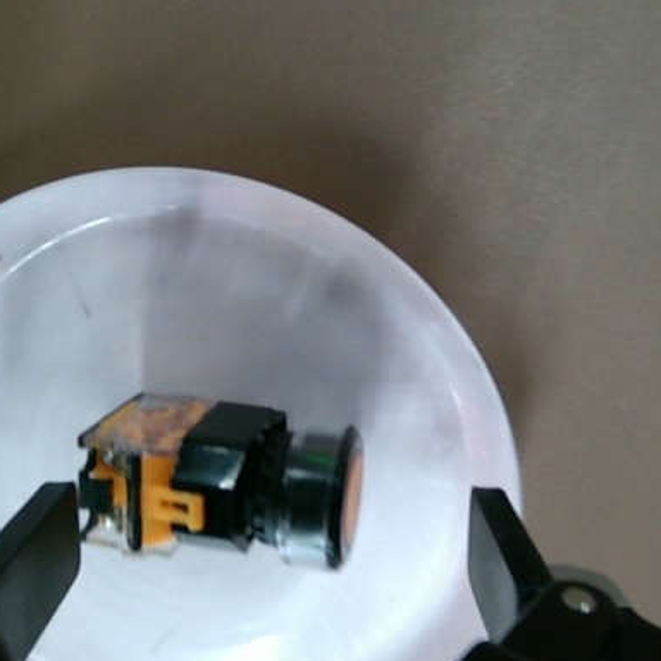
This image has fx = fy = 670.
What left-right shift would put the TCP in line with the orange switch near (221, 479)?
Roughly 1.4 cm to the left for the orange switch near (221, 479).
